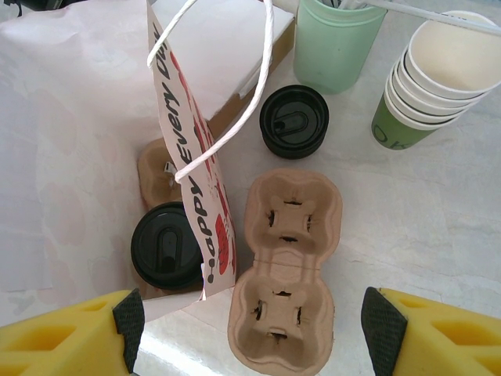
### Which border of the image, left or right, is nearer to the takeout coffee near (166, 247)?
Options: right | left
left

### Split the photo with one vertical cut so the takeout coffee near (166, 247) and the empty cardboard cup carrier near (290, 266) land in different parts: is the empty cardboard cup carrier near (290, 266) in the left or right part?
Options: left | right
right

